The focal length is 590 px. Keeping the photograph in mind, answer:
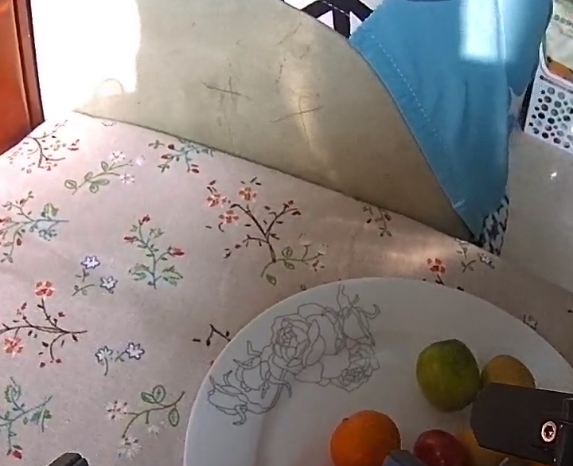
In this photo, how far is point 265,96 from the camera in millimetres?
351

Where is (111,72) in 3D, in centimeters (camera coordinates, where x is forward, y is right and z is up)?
(38.3, -11.7, 11.2)

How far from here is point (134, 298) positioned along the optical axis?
0.977 ft

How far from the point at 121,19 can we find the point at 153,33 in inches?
0.99

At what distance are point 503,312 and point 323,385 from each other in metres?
0.107

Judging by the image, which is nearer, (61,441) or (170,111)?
(61,441)

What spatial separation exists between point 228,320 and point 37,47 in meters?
0.255

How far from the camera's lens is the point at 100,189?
353 mm

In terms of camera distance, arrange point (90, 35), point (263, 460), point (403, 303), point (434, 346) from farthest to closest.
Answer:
point (90, 35)
point (403, 303)
point (434, 346)
point (263, 460)

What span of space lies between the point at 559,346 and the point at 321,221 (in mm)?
154

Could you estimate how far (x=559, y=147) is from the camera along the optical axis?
115.7cm

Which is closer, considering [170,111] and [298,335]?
[298,335]

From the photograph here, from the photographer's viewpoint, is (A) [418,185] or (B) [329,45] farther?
(A) [418,185]

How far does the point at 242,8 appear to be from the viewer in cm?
32.1

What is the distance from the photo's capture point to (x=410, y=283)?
0.306 meters

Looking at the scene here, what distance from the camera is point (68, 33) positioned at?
0.377 m

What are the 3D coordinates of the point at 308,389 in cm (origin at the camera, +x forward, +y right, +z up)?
(26.5, 1.0, -7.1)

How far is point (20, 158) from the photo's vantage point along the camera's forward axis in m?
0.368

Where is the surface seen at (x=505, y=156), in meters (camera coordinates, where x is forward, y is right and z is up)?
(0.326, 0.126, 0.047)

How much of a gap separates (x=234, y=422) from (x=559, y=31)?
1047mm

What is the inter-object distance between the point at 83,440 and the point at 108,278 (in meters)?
0.095

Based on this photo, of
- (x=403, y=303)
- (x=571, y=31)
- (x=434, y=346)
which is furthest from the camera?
(x=571, y=31)

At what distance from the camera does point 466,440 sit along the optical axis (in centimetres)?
23.9
